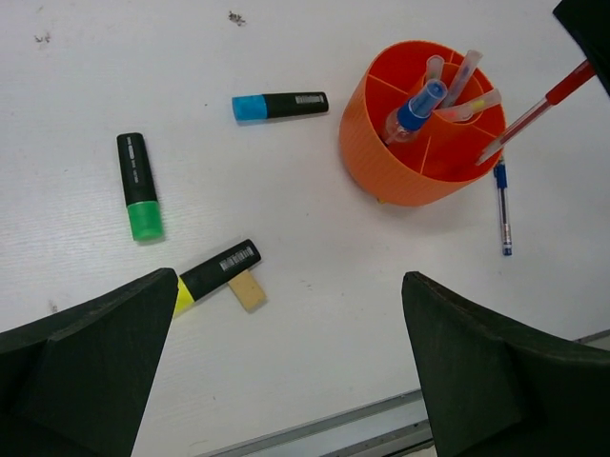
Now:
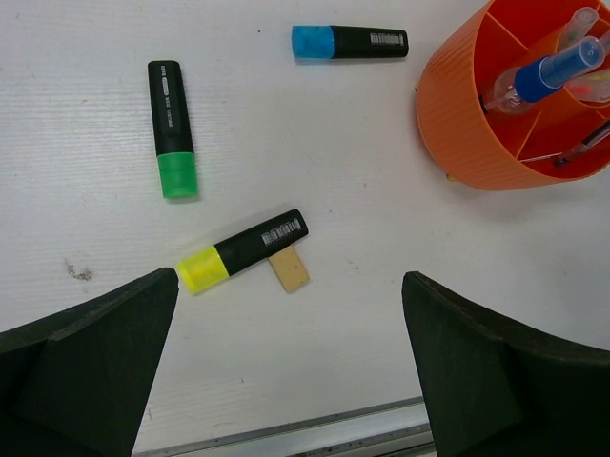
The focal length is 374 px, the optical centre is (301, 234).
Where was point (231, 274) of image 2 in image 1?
[195, 299]
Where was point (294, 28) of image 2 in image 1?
[233, 99]
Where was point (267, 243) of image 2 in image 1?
[225, 269]
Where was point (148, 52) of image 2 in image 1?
[116, 129]
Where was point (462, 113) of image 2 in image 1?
[367, 143]
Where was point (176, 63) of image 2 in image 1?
[140, 134]
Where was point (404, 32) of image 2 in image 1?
[323, 93]
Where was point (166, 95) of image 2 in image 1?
[132, 159]
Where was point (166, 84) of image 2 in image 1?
[132, 150]
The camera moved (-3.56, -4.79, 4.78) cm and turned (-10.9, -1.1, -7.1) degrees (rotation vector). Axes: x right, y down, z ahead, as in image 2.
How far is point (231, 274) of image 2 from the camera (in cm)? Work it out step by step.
In image 1: (195, 299)
Lens distortion: small
Corrected for the turn = (195, 299) rotated by (10.9, 1.1, 7.1) degrees = (201, 214)
Disparity in y = 214 − 274 = -60 px
Pixels from centre = 214 − 234 = -20 px
Depth = (focal length × move down − pixels from centre × move ahead) ÷ disparity = (374 × (-4.79) − (-20) × 4.78) ÷ (-60) = (-1791.46 − (-95.6)) ÷ (-60) = -1695.86 ÷ (-60) = 28.3 cm
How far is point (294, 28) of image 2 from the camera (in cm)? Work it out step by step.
In image 1: (233, 99)
Lens distortion: small
Corrected for the turn = (233, 99) rotated by (10.9, 1.1, 7.1) degrees = (258, 4)
Disparity in x = 258 − 294 = -36 px
Pixels from centre = 258 − 301 = -43 px
Depth = (focal length × move right − pixels from centre × move ahead) ÷ disparity = (374 × (-3.56) − (-43) × 4.78) ÷ (-36) = (-1331.44 − (-205.54)) ÷ (-36) = -1125.9 ÷ (-36) = 31.3 cm
